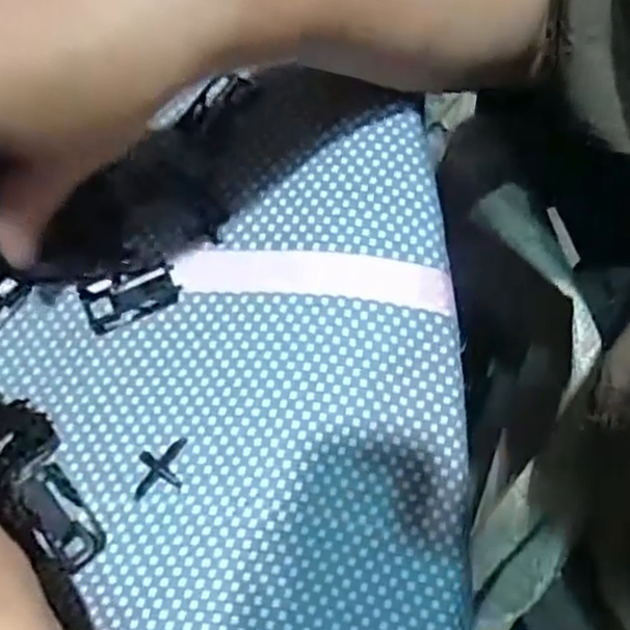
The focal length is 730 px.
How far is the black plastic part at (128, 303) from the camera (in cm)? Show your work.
Edge pixels: (84, 311), (172, 278)
Physical span ≈ 3.9 cm
Apparent span = sqrt((172 - 84)^2 + (311 - 278)^2) = 94 px
Depth = focal length * physical span / apparent span = 730 * 3.9 / 94 = 30.3 cm
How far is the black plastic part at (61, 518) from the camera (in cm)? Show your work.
Edge pixels: (28, 470), (93, 559)
Physical span ≈ 4.2 cm
Apparent span = sqrt((93 - 28)^2 + (559 - 470)^2) = 110 px
Depth = focal length * physical span / apparent span = 730 * 4.2 / 110 = 27.9 cm
